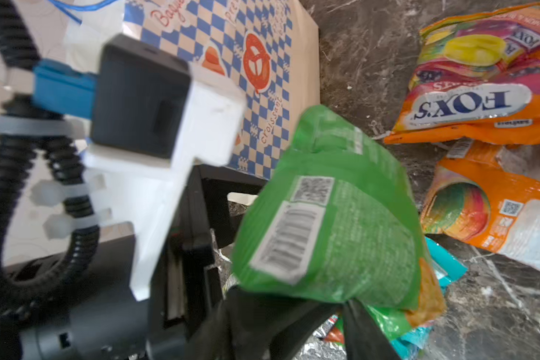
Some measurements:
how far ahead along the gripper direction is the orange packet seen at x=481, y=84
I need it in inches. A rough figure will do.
Around 7 inches
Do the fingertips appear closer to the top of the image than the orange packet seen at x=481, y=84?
No
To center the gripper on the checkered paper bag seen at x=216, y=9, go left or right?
Left
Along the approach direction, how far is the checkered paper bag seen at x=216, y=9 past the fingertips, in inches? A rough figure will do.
Around 7 inches
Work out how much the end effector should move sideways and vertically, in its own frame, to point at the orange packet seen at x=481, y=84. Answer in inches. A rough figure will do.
7 inches to the right / 2 inches up
